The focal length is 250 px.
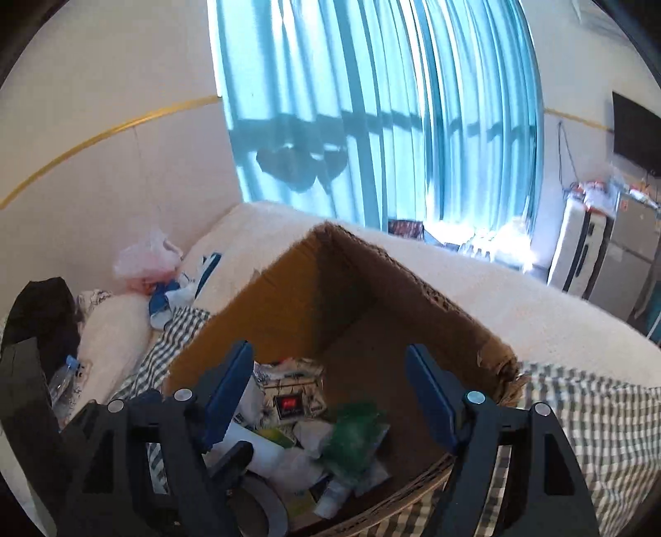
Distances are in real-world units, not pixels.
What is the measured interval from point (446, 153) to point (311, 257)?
197.6cm

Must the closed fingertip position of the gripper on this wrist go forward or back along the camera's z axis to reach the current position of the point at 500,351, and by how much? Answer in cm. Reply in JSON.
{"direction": "back", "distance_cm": 3.3}

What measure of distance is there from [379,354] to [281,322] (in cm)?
12.0

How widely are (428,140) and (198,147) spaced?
66.22 inches

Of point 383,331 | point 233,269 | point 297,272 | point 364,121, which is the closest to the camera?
point 297,272

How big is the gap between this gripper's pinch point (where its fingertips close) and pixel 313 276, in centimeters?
15.3

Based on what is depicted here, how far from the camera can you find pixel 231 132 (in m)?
0.802

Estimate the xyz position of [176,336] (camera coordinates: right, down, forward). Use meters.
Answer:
(-0.301, 0.116, 0.428)

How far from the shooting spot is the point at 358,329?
0.326 metres

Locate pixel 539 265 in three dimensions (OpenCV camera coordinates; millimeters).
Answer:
(1558, -93, 1421)

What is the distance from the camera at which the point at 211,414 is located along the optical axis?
0.217ft

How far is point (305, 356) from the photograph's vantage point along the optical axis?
32.6 centimetres

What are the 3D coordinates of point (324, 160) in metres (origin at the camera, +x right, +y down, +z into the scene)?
(-0.021, -0.531, 1.072)

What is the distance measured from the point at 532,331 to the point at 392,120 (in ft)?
5.244

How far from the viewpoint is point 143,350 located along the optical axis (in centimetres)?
43.6

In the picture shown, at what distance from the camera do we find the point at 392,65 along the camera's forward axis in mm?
1216

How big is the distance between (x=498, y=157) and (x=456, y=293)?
1723 mm

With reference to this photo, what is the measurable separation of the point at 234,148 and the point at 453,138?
1.641 m

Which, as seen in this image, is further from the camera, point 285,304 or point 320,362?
point 320,362

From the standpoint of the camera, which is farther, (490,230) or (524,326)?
(490,230)

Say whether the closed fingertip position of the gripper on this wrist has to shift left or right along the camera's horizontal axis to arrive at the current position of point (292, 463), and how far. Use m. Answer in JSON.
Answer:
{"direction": "left", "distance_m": 0.033}

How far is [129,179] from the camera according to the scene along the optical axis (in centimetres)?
57.1

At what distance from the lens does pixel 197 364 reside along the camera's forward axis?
0.851ft

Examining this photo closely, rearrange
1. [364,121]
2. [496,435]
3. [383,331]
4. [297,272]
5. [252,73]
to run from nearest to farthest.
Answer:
1. [496,435]
2. [297,272]
3. [383,331]
4. [252,73]
5. [364,121]

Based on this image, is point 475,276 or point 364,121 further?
point 364,121

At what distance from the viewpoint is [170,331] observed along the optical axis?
43.6 centimetres

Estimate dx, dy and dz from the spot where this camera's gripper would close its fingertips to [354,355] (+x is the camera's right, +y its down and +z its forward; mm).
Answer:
(30, 60, 176)
